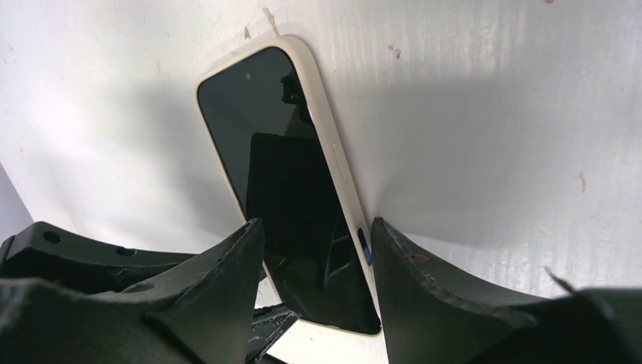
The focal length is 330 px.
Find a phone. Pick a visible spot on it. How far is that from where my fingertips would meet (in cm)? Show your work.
Where the fingertips would meet: at (318, 224), depth: about 14.9 cm
Phone: at (261, 98), depth: about 14.3 cm
Forward = object depth - fingertip depth = 14.3 - 14.9 = -0.6 cm
Right of the fingertips: about -2.5 cm
Down from the fingertips: about -5.6 cm
Straight-line distance = sqrt(forward^2 + right^2 + down^2) = sqrt((-0.6)^2 + (-2.5)^2 + (-5.6)^2) = 6.2 cm
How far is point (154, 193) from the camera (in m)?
0.262
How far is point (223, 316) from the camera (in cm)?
8.6
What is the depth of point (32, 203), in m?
0.509
